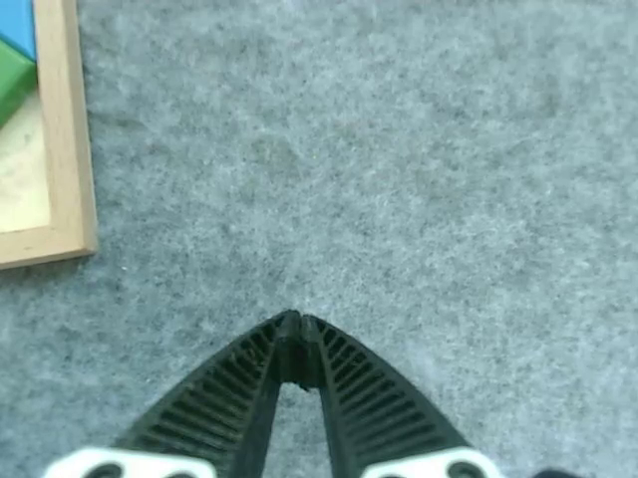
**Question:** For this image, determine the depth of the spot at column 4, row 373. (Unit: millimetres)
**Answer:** 132mm

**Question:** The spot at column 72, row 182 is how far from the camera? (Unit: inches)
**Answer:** 5in

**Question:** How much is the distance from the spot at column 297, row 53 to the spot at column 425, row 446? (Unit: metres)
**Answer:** 0.12m

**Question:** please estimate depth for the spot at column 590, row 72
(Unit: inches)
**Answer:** 6in

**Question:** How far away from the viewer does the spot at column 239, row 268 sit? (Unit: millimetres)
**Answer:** 137mm

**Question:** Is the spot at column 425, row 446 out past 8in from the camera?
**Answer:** no

